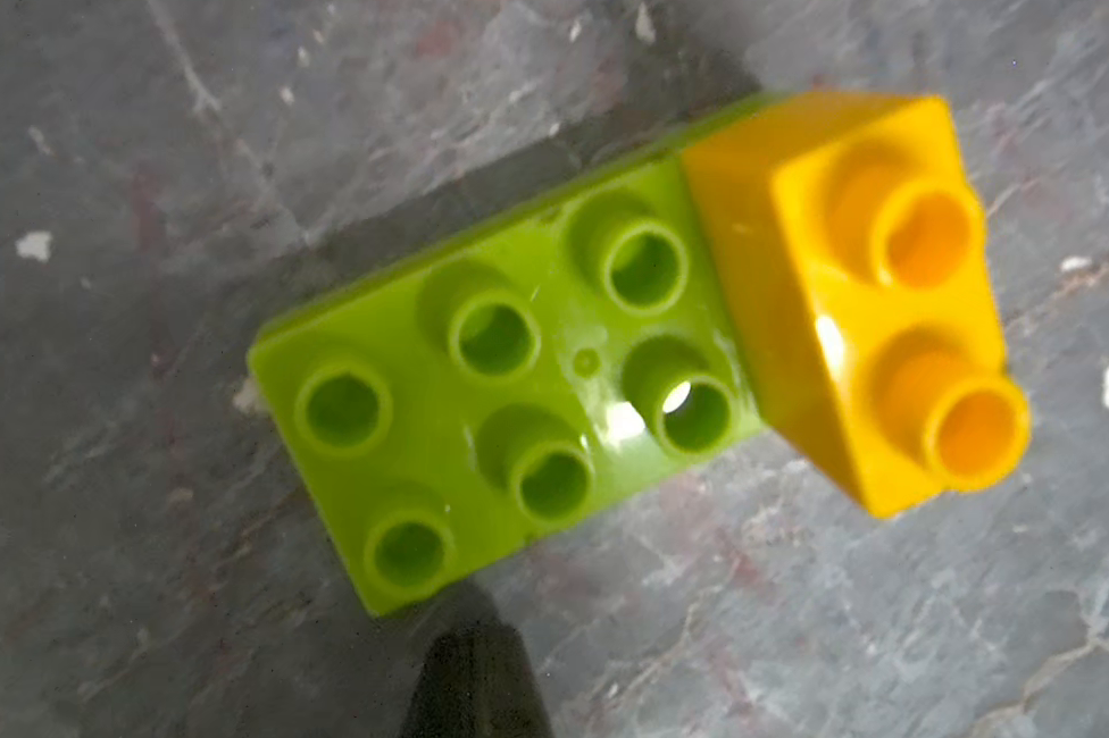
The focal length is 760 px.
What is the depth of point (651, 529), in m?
0.096
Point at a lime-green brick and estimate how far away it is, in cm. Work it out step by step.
Location: (518, 375)
Edges: (494, 220), (624, 497)
Size in pixels = √((624 - 494)² + (497 - 220)²) = 306 px
Real size ≈ 3.1 cm
Depth = focal length · real size / size in pixels = 760 · 3.1 / 306 = 7.7 cm
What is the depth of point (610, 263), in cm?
7.5
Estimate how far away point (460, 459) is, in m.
0.079
